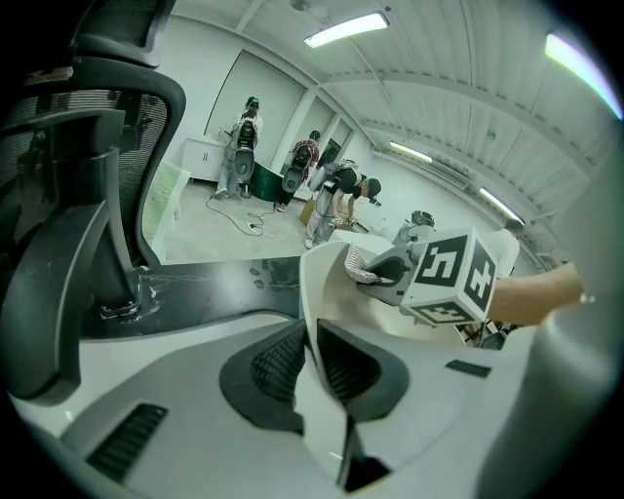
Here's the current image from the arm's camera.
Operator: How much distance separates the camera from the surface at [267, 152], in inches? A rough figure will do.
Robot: 111 in.
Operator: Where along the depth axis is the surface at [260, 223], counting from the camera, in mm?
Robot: 1944 mm.
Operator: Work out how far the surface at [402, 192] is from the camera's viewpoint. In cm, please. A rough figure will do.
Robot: 385 cm.
